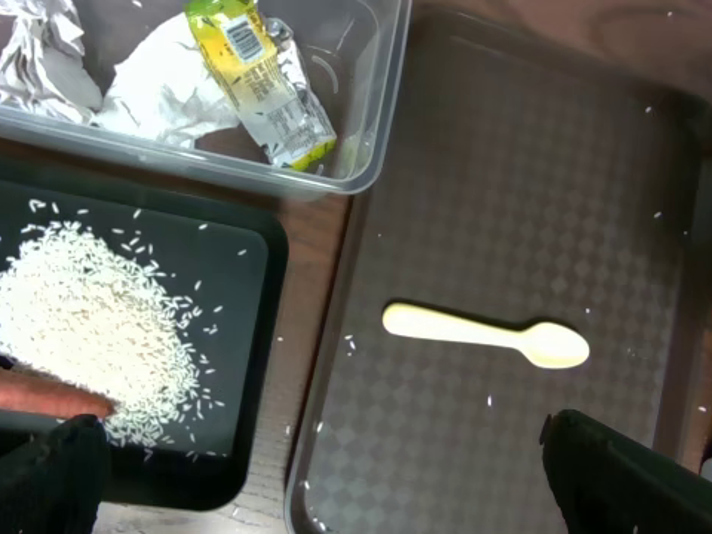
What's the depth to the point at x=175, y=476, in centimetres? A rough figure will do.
31cm
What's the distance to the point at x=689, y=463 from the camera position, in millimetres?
407mm
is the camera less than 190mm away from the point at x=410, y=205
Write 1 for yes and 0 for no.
0
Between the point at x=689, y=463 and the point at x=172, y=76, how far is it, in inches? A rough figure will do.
19in
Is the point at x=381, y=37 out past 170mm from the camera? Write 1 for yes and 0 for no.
1
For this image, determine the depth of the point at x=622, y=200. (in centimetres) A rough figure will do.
40cm
